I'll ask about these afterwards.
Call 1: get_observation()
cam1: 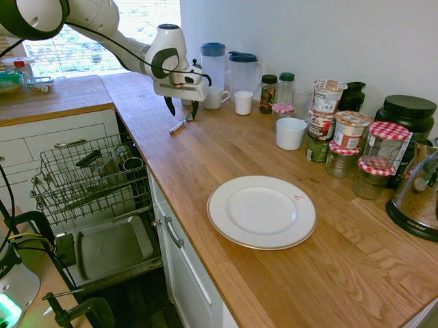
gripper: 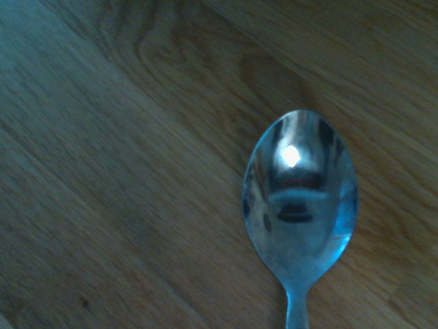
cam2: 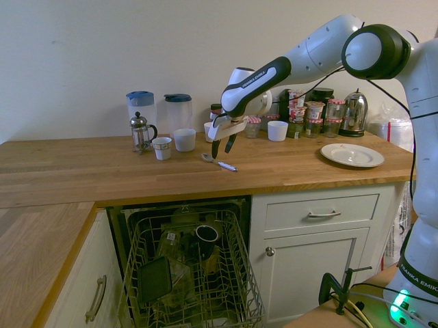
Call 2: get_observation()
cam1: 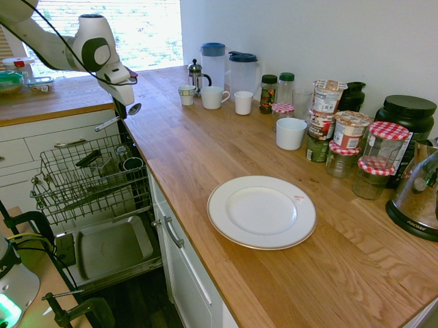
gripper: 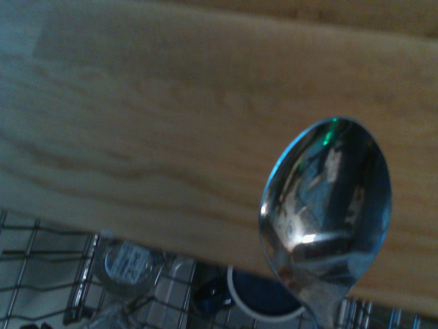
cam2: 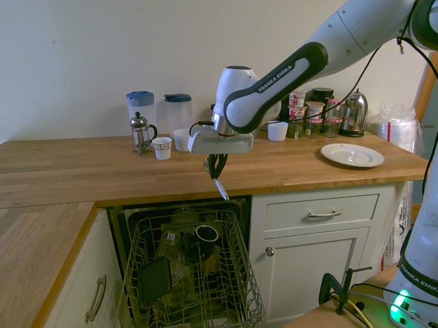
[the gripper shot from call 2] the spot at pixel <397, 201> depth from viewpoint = 20 cm
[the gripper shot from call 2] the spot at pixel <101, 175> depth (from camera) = 23 cm
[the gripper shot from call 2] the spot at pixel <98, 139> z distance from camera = 24 cm
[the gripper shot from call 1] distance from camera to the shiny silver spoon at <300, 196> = 18 cm
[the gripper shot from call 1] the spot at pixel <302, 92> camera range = 21 cm
